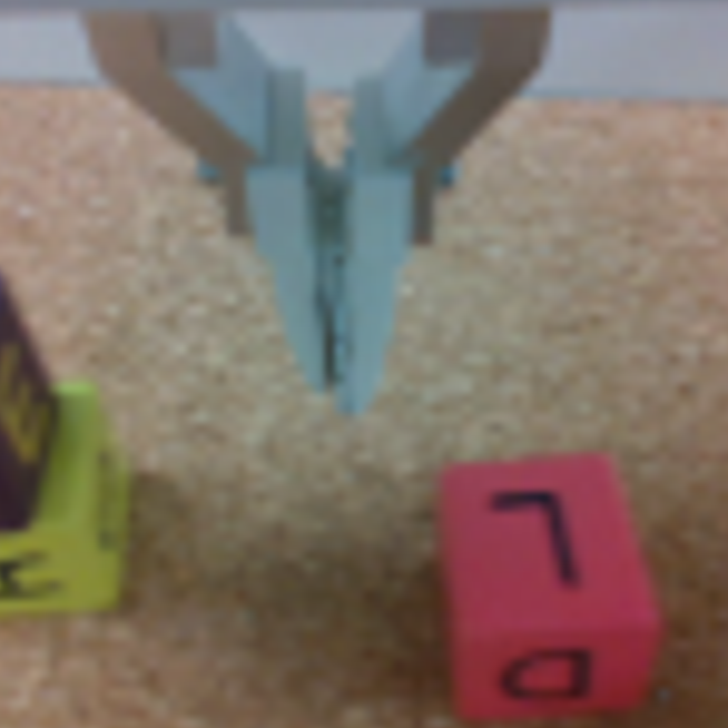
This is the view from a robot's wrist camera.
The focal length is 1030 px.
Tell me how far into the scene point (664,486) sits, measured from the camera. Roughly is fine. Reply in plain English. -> Maybe 24cm.
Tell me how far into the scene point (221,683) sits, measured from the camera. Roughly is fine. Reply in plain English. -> Maybe 21cm.
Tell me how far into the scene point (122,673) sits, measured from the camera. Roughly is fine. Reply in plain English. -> Maybe 21cm.
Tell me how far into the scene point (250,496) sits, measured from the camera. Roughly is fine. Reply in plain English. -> Maybe 24cm.
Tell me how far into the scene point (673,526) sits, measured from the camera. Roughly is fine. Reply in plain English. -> Maybe 23cm.
